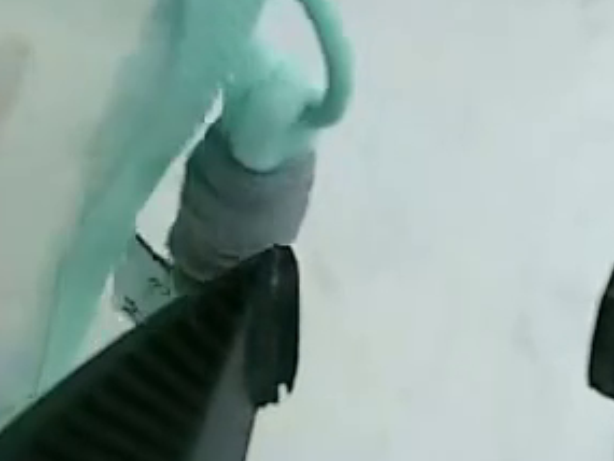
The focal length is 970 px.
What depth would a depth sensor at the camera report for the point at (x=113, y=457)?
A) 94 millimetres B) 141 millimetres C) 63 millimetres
A)
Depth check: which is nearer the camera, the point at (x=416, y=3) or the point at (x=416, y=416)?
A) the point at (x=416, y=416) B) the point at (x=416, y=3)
A)
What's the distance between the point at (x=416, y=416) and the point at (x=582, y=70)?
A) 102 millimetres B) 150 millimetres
B)
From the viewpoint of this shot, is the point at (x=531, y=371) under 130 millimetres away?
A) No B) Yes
A)
